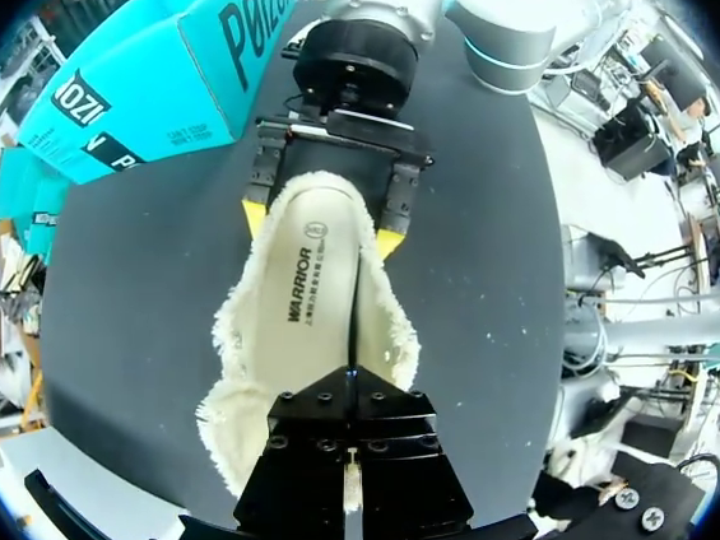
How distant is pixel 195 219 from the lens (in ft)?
0.691

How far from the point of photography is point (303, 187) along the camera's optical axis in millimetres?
177

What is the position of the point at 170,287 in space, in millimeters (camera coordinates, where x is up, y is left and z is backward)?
(-15, 169, -198)

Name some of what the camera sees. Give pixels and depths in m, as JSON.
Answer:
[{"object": "white insole", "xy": [311, 305], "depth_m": 0.172}]

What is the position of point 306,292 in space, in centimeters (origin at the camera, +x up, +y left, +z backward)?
(-1.5, 3.5, -17.3)

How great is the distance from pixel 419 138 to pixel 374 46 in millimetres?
82

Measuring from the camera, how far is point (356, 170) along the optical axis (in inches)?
9.12

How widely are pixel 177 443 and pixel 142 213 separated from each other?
0.762 ft

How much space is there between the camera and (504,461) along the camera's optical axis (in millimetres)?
193

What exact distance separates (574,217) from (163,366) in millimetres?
1713

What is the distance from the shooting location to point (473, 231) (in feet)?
0.758

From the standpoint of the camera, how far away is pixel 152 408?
0.566ft

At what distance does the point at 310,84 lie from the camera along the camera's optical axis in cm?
13.5

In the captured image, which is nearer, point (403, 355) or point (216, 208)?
point (403, 355)

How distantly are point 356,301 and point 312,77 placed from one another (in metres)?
0.145

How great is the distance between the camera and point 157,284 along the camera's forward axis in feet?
0.645

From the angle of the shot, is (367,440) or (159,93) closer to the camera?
(367,440)
